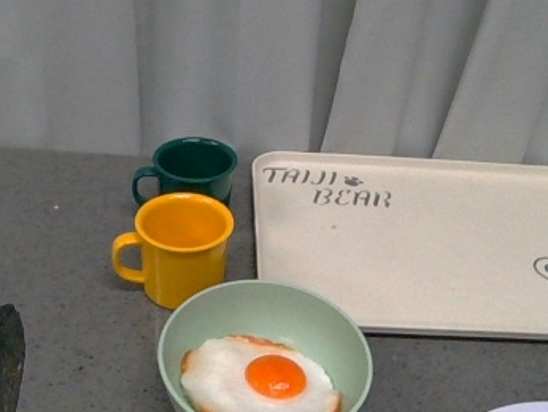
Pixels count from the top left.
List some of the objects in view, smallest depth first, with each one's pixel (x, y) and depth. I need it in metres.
- yellow mug: [181, 237]; 0.528 m
- dark green mug: [205, 166]; 0.608 m

